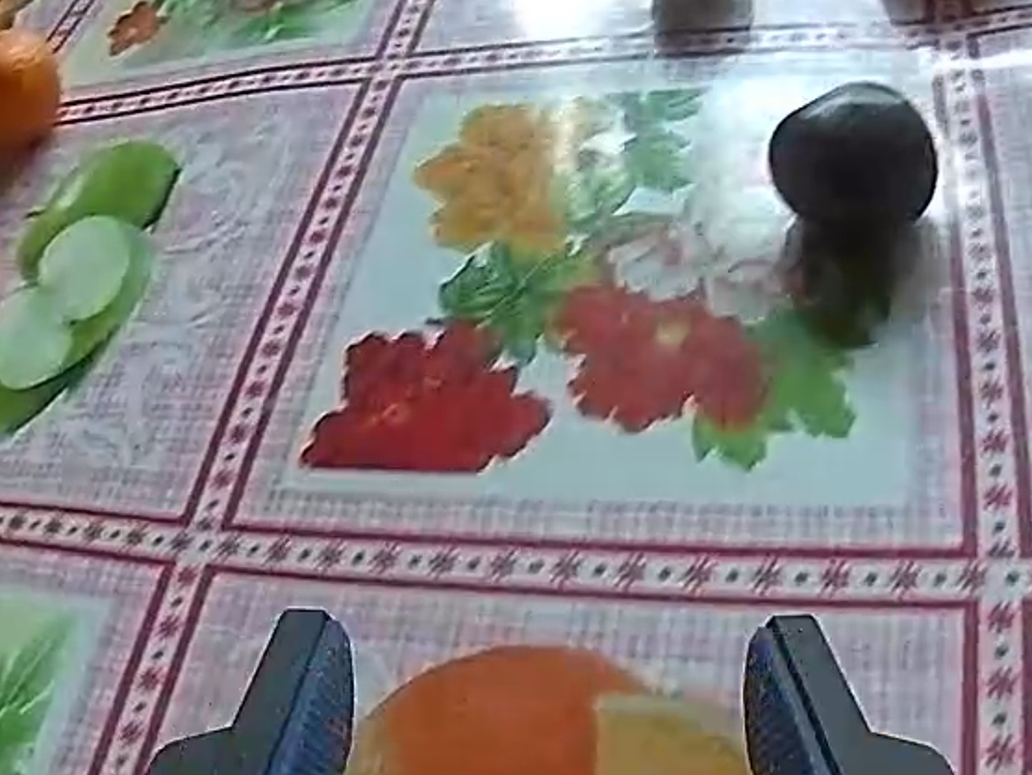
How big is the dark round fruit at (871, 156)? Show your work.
Physical size ≈ 2.7 cm
Endpoints: (784, 201), (927, 129)
Apparent size = √((927 − 784)² + (201 − 129)²) = 160 px
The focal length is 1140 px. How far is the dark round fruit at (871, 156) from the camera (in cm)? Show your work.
Distance = focal length × physical size / apparent size = 1140 × 2.7 / 160 = 19.2 cm
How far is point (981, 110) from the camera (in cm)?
19.8
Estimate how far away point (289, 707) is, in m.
0.101
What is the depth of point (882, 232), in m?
0.181
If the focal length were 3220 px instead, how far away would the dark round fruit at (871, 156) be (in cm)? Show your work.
Distance = focal length × physical size / apparent size = 3220 × 2.7 / 160 = 54.3 cm
